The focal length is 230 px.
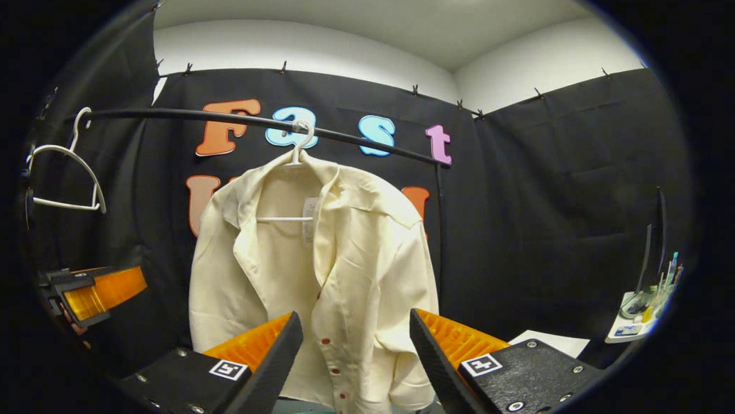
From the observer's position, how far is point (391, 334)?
0.280m

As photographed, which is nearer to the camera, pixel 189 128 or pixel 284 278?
pixel 284 278

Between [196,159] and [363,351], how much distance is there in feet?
3.410

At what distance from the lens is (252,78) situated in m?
0.930

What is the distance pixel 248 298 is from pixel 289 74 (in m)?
1.243

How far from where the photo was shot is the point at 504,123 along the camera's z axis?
1354 mm

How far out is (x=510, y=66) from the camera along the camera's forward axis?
162.1cm

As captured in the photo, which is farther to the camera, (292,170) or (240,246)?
(292,170)

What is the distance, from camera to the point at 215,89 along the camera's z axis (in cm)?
83.6

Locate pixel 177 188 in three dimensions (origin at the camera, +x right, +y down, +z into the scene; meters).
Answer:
(-0.840, -0.093, 0.744)

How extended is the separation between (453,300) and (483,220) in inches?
25.12

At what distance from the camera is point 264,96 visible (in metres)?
0.953

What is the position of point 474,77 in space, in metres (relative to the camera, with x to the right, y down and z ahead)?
(1.351, -1.781, 2.143)

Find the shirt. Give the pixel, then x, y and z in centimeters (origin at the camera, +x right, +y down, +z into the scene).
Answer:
(321,279), at (-7.4, 13.6, 35.2)

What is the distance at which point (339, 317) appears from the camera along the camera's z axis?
0.343 meters

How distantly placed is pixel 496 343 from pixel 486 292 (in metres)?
1.542

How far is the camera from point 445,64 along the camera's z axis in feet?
7.613

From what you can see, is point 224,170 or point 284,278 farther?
point 224,170
